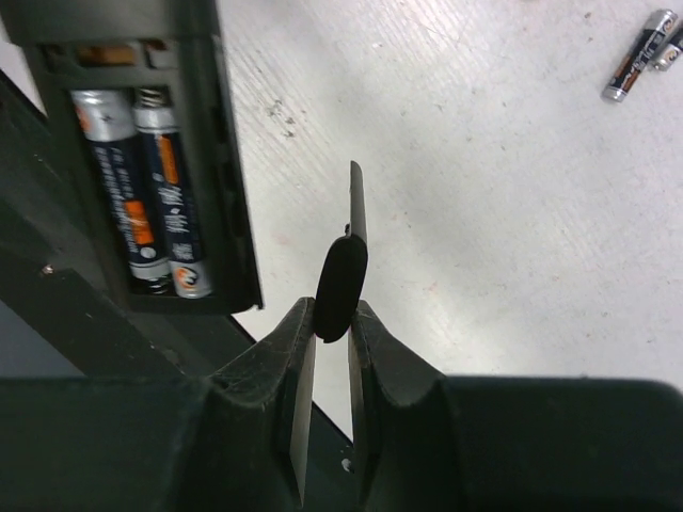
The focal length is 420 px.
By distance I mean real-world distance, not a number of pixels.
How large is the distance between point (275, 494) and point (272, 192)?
20.8 cm

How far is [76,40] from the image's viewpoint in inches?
2.78

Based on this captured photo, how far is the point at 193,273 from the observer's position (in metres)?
0.093

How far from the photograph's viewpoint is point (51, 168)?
10.47 inches

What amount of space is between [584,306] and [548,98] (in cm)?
13.4

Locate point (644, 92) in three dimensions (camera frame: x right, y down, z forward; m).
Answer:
(0.160, -0.085, 0.218)

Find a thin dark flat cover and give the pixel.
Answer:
(355, 203)

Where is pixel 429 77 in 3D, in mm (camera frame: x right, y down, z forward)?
(49, -96, 226)

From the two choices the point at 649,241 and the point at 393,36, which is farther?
the point at 649,241

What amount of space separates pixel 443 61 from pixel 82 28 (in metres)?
0.192

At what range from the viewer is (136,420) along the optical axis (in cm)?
3.1

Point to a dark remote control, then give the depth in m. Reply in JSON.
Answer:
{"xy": [229, 161], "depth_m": 0.084}

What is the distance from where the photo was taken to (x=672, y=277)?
256 millimetres

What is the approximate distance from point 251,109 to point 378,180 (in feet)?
0.276

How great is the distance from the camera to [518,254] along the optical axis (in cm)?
26.0

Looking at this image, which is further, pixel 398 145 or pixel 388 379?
pixel 398 145

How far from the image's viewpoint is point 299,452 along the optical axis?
0.270ft

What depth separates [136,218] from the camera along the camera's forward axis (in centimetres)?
8.9

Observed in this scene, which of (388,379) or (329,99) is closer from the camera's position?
(388,379)
